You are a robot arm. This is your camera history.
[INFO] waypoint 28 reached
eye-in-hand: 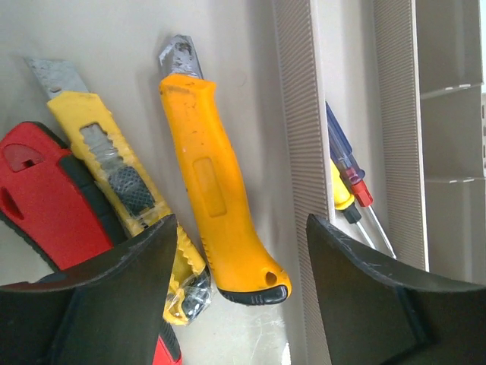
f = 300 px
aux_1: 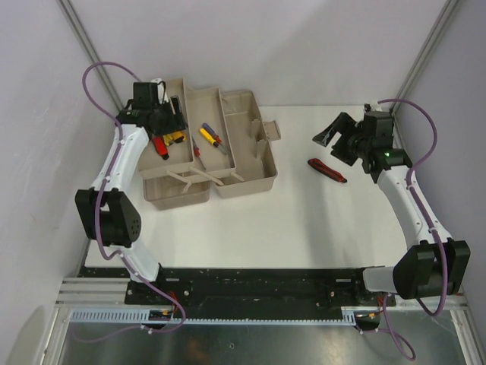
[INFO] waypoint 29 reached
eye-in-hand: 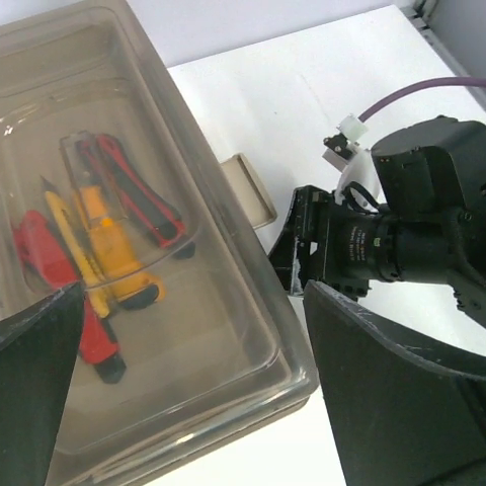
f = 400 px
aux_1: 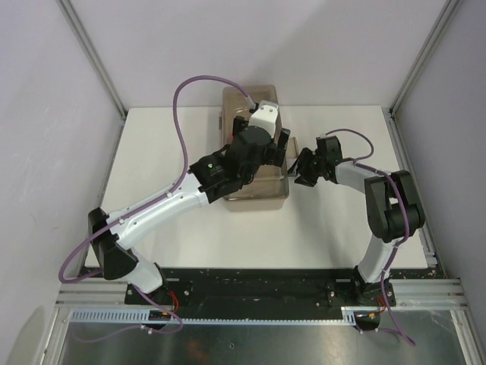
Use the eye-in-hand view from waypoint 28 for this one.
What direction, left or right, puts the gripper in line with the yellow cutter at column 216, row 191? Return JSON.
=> {"answer": "left"}
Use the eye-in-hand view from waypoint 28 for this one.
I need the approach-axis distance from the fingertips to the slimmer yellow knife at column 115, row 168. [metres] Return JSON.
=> {"answer_m": 0.016}
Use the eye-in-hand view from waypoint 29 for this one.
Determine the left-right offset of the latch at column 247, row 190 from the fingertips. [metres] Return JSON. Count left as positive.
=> {"left_m": -0.068}
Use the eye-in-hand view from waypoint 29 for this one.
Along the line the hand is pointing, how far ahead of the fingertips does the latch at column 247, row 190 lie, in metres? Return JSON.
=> {"answer_m": 0.290}
